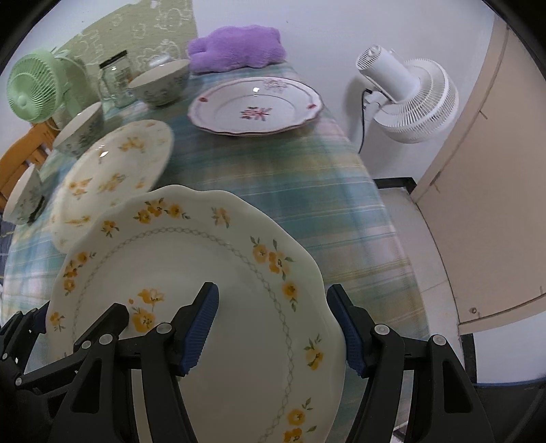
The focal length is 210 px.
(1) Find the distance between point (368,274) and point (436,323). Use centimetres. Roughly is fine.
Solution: 102 centimetres.
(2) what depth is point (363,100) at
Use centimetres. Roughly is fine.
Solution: 43 centimetres.
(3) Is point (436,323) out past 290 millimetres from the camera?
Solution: Yes.
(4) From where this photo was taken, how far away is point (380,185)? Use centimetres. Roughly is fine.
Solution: 106 centimetres.
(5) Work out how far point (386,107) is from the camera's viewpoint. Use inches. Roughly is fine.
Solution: 17 inches.
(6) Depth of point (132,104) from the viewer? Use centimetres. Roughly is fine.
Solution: 33 centimetres.
